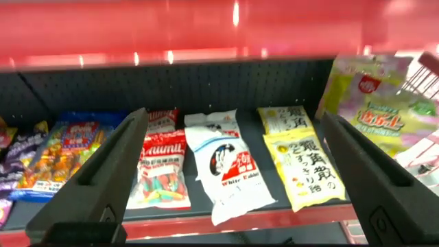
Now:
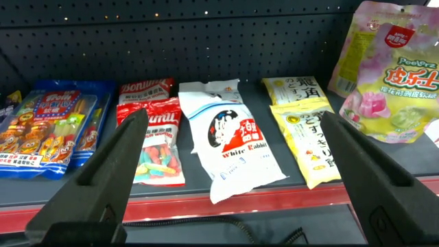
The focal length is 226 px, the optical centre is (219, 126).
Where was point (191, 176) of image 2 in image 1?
[196, 200]
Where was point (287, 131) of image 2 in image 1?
[277, 159]
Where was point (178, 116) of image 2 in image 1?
[183, 146]
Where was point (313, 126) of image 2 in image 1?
[300, 155]
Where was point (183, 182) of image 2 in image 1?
[189, 205]
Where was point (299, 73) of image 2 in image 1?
[290, 102]
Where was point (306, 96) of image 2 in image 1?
[295, 126]
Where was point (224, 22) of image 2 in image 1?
[224, 65]
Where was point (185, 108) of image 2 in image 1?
[190, 142]
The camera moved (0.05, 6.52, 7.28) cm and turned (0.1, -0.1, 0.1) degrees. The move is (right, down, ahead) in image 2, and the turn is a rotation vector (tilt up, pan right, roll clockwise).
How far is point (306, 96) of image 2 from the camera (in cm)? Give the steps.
In image 1: (295, 126)
Lens distortion: small
Corrected for the turn = (295, 126) rotated by (-0.1, 0.1, -0.1) degrees = (295, 126)
Shift in y = 126 - 96 = 30 px
Pixels from centre = 126 - 126 = 0 px
Depth = (focal length * move down - pixels from centre * move ahead) / shift = (226 * 6.52 - 0 * 7.28) / 30 = (1473.52 - 0) / 30 = 1473.52 / 30 = 49.1 cm
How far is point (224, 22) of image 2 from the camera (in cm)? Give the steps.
In image 1: (224, 65)
Lens distortion: small
Corrected for the turn = (224, 65) rotated by (-0.1, 0.1, -0.1) degrees = (224, 65)
Shift in y = 65 - 22 = 43 px
Pixels from centre = 65 - 126 = -61 px
Depth = (focal length * move down - pixels from centre * move ahead) / shift = (226 * 6.52 - (-61) * 7.28) / 43 = (1473.52 - (-444.08)) / 43 = 1917.6 / 43 = 44.6 cm
